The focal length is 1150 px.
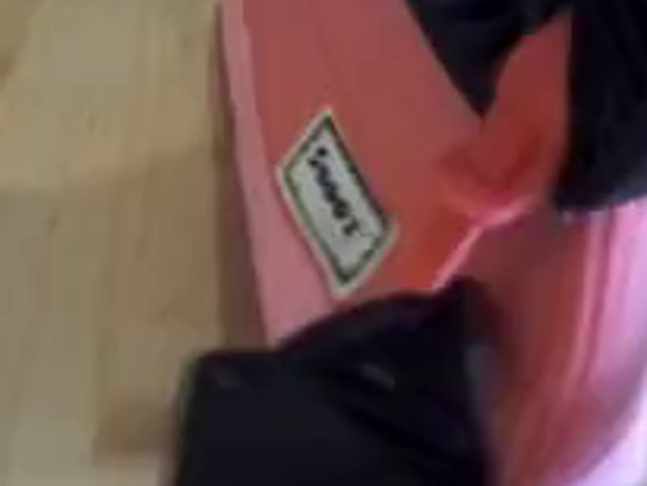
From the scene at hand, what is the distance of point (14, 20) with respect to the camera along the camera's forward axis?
35.1 centimetres

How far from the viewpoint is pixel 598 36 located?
14.7 cm

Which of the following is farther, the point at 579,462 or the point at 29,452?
the point at 29,452

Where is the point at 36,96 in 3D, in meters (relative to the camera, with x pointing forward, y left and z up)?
(0.328, 0.079, 0.041)

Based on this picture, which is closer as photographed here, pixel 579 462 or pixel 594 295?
pixel 594 295

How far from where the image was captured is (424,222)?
7.36 inches

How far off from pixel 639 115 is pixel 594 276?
0.178 ft

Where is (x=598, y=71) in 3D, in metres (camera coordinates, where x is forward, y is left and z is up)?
(0.149, -0.036, 0.023)

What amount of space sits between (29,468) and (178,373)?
0.125 feet

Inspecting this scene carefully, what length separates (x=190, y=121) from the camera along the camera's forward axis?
1.074ft

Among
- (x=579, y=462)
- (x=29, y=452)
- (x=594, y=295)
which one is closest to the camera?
(x=594, y=295)

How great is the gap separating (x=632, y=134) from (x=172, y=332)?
0.509ft

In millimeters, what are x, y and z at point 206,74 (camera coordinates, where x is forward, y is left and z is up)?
(343, 34, 50)

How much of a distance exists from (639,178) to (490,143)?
2.7cm

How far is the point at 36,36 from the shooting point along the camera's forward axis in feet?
1.140

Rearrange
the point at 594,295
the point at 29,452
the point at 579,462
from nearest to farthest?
the point at 594,295 → the point at 579,462 → the point at 29,452

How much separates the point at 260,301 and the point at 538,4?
138mm

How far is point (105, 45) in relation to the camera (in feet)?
1.139

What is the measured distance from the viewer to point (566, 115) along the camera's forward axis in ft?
0.526

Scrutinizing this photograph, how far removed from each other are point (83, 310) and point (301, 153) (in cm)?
7.0

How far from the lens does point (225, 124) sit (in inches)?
12.90

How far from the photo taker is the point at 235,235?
29.8 centimetres

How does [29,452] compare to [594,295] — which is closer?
[594,295]
